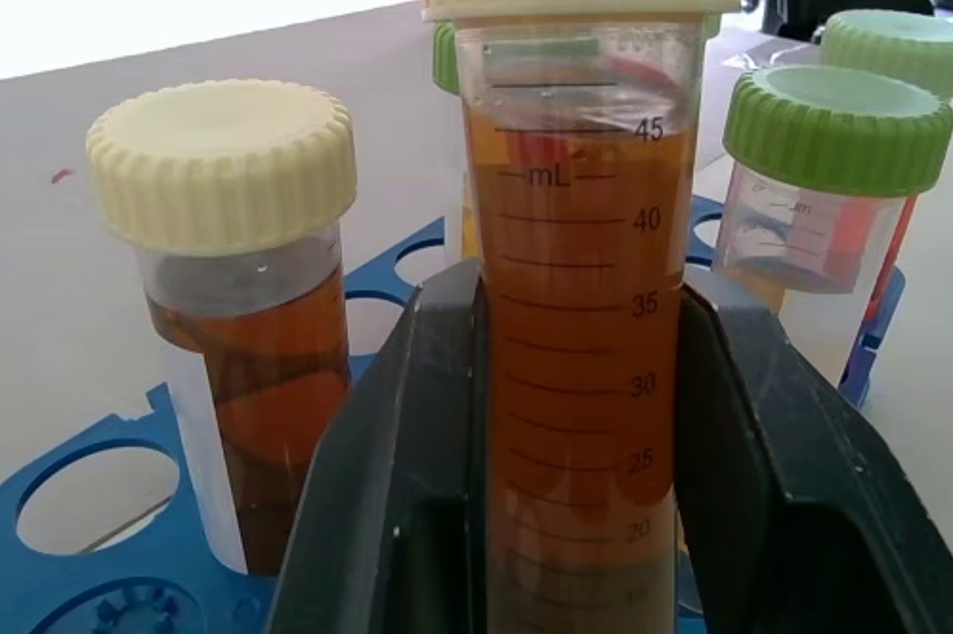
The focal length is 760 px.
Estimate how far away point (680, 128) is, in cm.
7.7
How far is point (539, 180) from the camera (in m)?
0.076
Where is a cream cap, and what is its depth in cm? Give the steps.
Pixel: (235, 167)
Edge pixels: (95, 183), (354, 151)
Apparent size = sqrt((354 - 95)**2 + (183 - 151)**2) = 261 px
True size ~ 3.4 cm
Distance from the camera = focal length * true size / apparent size = 760 * 3.4 / 261 = 9.9 cm
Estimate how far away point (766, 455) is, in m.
0.063
